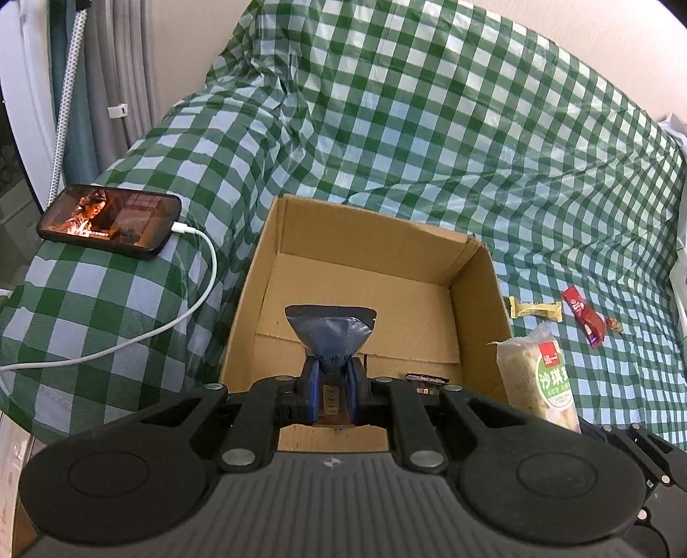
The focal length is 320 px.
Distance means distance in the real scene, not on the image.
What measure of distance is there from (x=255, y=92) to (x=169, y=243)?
1.150 feet

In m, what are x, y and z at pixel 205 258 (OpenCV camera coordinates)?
(-0.135, -0.029, 0.316)

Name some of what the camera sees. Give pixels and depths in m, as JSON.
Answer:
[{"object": "dark blue pouch", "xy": [330, 329], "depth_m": 0.125}, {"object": "cardboard box", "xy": [373, 241], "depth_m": 0.403}]

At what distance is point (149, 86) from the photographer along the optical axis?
65.5cm

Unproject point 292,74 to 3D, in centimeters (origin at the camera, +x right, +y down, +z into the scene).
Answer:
(-7.8, -39.6, 49.7)

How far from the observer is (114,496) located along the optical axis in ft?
0.125

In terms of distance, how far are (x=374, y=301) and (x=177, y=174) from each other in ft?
0.954

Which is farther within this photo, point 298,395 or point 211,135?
point 211,135

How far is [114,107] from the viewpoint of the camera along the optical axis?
1.595 feet

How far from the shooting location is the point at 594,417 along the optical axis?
1.226 feet

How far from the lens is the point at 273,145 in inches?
18.87

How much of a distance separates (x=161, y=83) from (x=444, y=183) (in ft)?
2.675

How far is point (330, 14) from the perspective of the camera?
0.424 meters

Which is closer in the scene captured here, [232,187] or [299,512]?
[299,512]

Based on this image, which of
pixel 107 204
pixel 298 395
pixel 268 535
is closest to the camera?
pixel 268 535

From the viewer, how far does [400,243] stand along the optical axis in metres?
0.400

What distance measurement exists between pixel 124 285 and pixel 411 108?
55.0cm

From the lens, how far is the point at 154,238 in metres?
0.244
